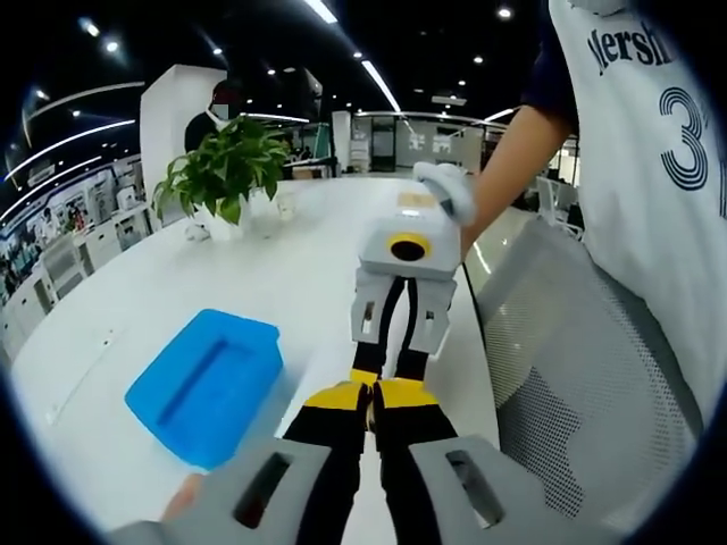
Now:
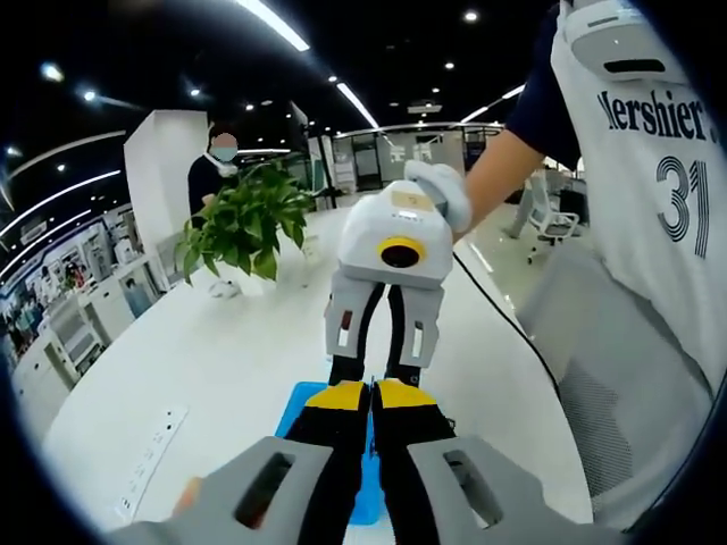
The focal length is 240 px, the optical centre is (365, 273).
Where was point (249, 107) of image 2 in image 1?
[270, 72]
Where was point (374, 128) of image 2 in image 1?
[395, 112]
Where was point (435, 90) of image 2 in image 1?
[461, 83]
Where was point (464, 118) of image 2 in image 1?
[487, 117]
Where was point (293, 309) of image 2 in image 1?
[248, 255]
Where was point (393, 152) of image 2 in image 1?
[412, 139]
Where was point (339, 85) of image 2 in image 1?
[364, 63]
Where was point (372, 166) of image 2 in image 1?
[388, 148]
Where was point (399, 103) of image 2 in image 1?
[424, 91]
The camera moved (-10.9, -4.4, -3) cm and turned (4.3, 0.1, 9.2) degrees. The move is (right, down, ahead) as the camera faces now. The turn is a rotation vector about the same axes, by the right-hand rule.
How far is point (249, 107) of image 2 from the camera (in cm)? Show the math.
In image 1: (270, 72)
Lens distortion: too large to triangulate
Estimated depth ≈ 296.1 cm
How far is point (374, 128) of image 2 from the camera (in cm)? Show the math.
In image 1: (395, 112)
Lens distortion: too large to triangulate
Estimated depth ≈ 504.7 cm
